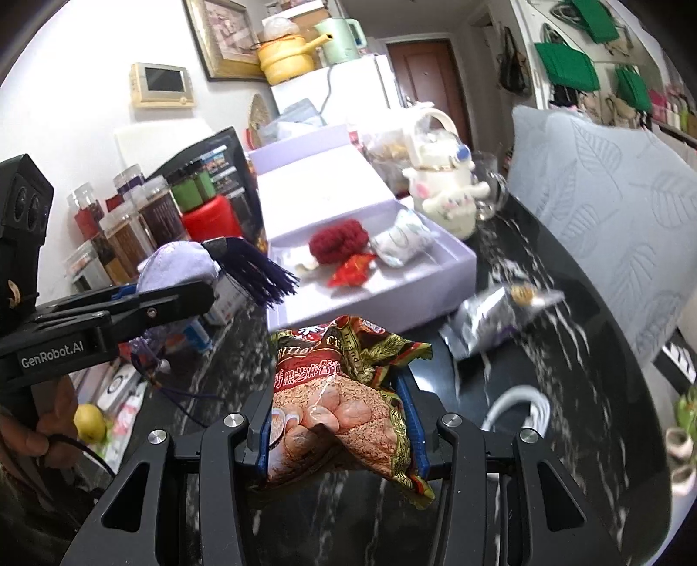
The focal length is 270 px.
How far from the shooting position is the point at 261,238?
50.3 centimetres

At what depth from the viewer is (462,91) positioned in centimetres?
257.8

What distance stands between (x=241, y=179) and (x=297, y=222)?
0.18 m

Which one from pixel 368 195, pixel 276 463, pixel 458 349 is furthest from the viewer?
pixel 368 195

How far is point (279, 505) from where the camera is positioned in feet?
0.53

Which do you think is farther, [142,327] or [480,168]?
[480,168]

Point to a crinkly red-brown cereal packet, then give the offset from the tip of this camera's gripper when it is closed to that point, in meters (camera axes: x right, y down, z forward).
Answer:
(344, 392), offset (-0.001, -0.009, -0.054)

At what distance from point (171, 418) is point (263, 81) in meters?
1.36

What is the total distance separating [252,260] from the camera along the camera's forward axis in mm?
184

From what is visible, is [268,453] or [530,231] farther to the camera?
[530,231]

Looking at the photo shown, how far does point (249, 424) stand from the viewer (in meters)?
0.07

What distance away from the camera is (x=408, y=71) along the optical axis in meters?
2.63

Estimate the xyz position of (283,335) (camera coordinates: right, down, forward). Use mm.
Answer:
(-23, 15, 103)

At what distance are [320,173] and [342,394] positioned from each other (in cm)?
48.9

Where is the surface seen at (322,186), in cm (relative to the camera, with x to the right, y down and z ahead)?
(-3.7, -20.2, 46.0)

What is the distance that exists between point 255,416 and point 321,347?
33 millimetres

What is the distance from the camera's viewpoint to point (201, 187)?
0.36 metres

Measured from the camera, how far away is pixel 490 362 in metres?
0.21
